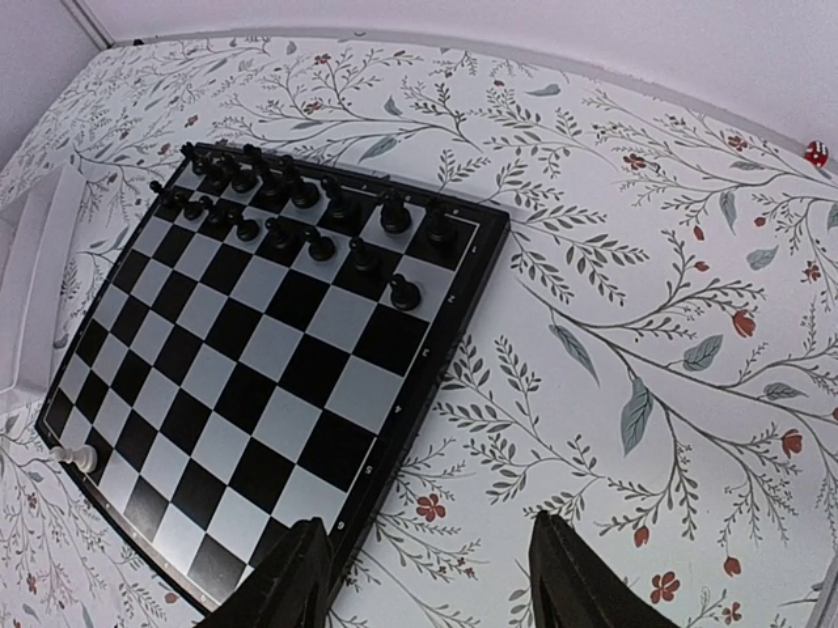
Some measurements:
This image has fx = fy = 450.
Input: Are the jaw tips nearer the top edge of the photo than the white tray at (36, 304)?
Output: No.
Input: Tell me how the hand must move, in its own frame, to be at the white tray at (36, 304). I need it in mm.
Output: It's 345 mm left, 33 mm down and 211 mm forward.
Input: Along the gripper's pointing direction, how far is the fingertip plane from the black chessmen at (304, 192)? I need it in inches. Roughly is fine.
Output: 8 in.
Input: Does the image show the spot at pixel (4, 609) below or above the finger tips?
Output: In the image, the spot at pixel (4, 609) is below the finger tips.
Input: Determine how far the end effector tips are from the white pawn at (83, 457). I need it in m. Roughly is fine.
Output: I estimate 0.27 m.
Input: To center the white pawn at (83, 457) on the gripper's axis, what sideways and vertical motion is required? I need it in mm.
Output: Go 226 mm left and 97 mm down.
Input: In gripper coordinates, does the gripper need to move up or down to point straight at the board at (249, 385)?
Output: For pointing at the board at (249, 385), the required vertical shift in gripper coordinates is down.
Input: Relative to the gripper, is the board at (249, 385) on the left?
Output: yes
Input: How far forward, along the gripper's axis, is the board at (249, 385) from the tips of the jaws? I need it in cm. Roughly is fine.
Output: Around 13 cm to go.
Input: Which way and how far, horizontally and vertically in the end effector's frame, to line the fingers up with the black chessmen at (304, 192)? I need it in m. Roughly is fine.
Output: Shift 0.07 m left and 0.04 m up.
